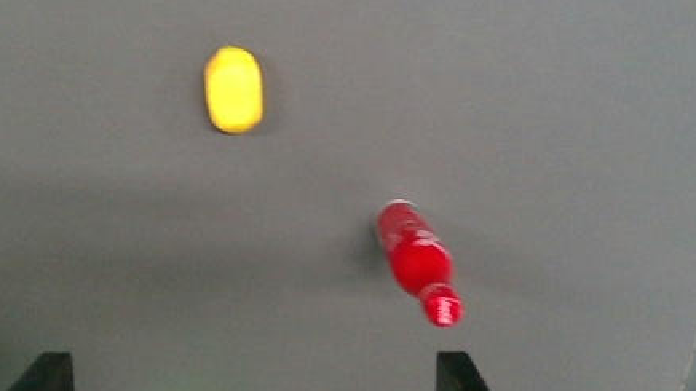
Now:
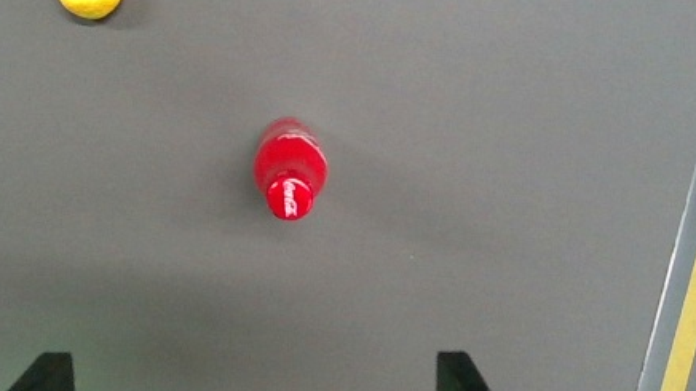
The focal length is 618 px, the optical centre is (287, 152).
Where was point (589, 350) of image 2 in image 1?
[641, 370]
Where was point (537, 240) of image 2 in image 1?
[599, 287]
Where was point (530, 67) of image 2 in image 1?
[597, 152]
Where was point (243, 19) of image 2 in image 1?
[360, 124]
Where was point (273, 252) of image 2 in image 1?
[384, 307]
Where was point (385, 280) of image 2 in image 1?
[475, 324]
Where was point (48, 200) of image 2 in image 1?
[198, 275]
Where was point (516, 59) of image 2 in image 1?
[585, 146]
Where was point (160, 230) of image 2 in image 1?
[291, 294]
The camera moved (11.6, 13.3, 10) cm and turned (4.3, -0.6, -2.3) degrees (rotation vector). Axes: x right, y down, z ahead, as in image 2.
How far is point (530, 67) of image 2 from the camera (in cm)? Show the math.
In image 1: (597, 152)
Lens distortion: small
With the camera's turn undone = (597, 152) rotated by (-4.3, 0.6, 2.3) degrees = (605, 211)
Parallax in y = 211 - 67 = 144 px
Pixels from centre = 211 - 152 = 59 px
Depth = (focal length * move down - pixels from centre * move ahead) / parallax = (618 * 13.3 - 59 * 10) / 144 = (8219.4 - 590) / 144 = 7629.4 / 144 = 53.0 cm
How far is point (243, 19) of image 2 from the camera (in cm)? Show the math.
In image 1: (360, 124)
Lens distortion: small
With the camera's turn undone = (360, 124) rotated by (-4.3, 0.6, 2.3) degrees = (367, 173)
Parallax in y = 173 - 19 = 154 px
Pixels from centre = 173 - 152 = 21 px
Depth = (focal length * move down - pixels from centre * move ahead) / parallax = (618 * 13.3 - 21 * 10) / 154 = (8219.4 - 210) / 154 = 8009.4 / 154 = 52.0 cm
